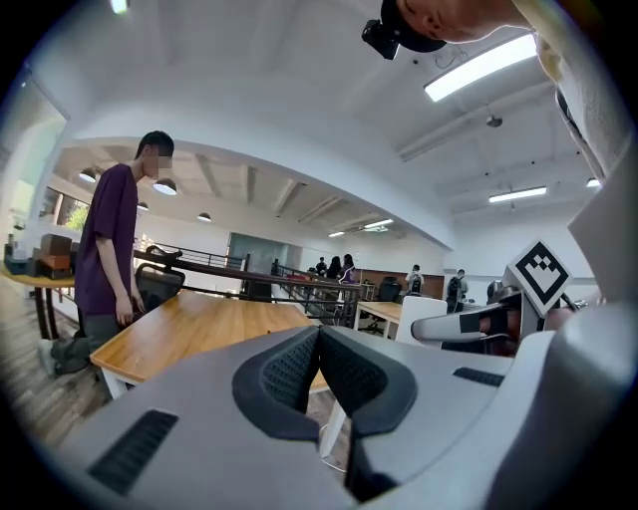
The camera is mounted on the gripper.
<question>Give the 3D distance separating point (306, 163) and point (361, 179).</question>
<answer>2.9 feet</answer>
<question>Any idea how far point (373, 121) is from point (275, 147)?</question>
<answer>6.4 feet</answer>
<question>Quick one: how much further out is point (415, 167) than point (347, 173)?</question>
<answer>2.8 feet</answer>
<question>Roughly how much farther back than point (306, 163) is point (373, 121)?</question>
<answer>1.2 feet</answer>
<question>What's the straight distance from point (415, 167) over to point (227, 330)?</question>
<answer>13.9 feet</answer>
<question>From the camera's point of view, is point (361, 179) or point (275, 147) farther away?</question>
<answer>Point (361, 179)</answer>
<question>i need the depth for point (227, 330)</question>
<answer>2.3 feet</answer>
